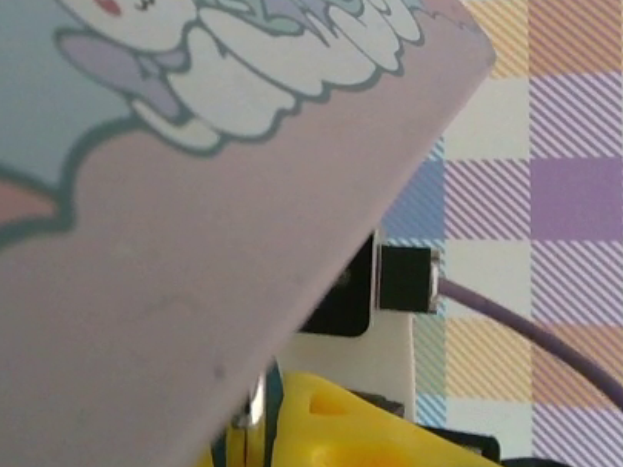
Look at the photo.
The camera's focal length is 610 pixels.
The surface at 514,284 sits 69.4 cm from the camera.
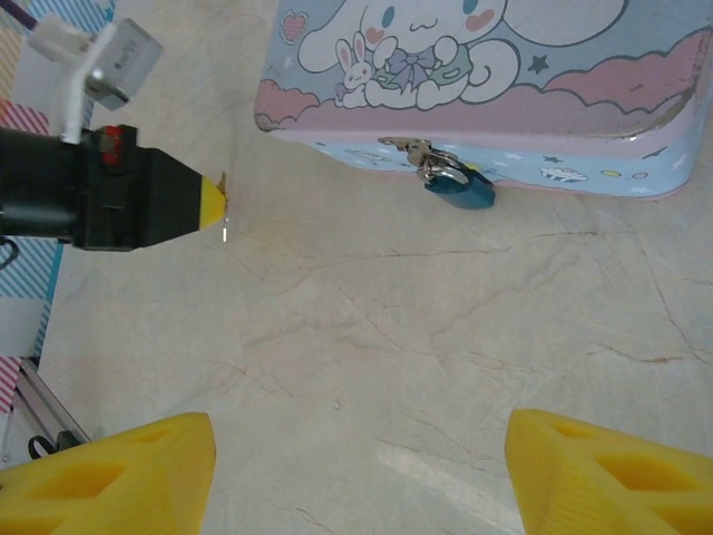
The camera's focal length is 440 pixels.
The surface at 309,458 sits 26.1 cm from the camera.
